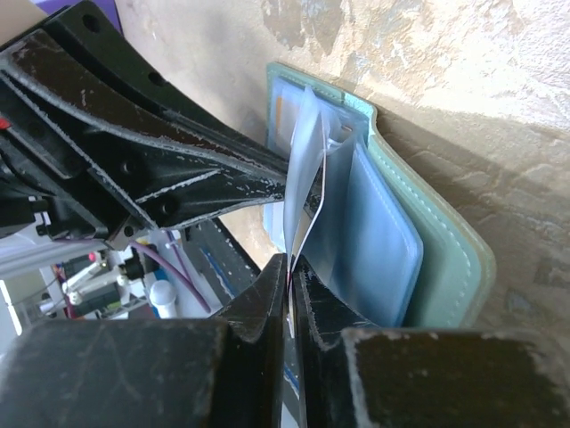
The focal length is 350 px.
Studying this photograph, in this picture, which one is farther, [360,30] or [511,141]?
[360,30]

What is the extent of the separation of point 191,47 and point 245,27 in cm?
9.6

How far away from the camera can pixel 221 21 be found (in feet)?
0.695

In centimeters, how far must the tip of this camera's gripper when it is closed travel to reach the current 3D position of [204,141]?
6.5

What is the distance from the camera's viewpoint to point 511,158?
0.094m

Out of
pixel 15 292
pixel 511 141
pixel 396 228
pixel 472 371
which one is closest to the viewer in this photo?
pixel 472 371

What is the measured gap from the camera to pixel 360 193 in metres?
0.133

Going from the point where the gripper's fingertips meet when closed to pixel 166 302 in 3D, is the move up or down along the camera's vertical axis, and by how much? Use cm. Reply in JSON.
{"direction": "down", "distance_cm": 14.5}

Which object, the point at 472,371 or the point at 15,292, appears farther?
the point at 15,292

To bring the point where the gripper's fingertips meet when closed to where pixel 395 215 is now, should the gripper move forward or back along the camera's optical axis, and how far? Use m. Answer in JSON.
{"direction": "back", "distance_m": 0.036}

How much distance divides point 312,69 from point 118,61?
0.085 metres

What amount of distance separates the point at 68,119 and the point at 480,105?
0.155 m

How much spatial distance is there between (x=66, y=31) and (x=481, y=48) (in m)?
0.153

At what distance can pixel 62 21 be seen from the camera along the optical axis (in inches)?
5.47

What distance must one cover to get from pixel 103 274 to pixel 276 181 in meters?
1.700

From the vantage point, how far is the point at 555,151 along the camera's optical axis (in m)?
0.085

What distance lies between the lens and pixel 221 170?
0.163 metres

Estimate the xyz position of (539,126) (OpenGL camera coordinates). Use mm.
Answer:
(62, 23, -86)

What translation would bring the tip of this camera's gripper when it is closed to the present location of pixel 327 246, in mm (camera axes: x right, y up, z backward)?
(17, 6, -4)

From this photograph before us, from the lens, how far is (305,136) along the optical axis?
0.138m

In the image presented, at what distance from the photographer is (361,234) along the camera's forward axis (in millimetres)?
135

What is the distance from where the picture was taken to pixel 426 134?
115 mm

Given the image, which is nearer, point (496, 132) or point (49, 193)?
point (496, 132)

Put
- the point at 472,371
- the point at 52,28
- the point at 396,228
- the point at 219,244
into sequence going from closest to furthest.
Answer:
the point at 472,371 < the point at 396,228 < the point at 52,28 < the point at 219,244

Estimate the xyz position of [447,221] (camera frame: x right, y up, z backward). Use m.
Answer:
(0.045, -0.001, -0.101)

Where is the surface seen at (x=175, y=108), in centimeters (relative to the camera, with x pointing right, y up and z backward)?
(-5.3, 5.0, -15.8)

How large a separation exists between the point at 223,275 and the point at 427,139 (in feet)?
0.971
